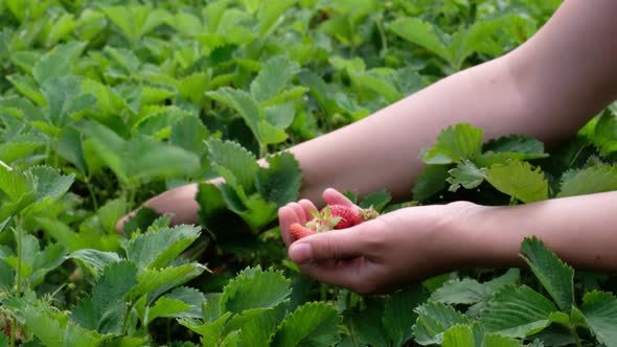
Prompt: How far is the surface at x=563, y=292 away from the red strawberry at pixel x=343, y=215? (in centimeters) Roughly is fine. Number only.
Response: 22

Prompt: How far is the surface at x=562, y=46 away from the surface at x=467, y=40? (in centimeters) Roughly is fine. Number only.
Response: 25

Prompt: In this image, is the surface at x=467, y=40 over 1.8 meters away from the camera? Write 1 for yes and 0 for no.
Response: 0

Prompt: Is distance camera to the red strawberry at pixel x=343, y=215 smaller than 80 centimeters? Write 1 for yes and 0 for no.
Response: 0

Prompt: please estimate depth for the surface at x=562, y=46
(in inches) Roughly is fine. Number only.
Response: 47

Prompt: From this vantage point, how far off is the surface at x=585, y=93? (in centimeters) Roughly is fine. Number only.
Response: 120

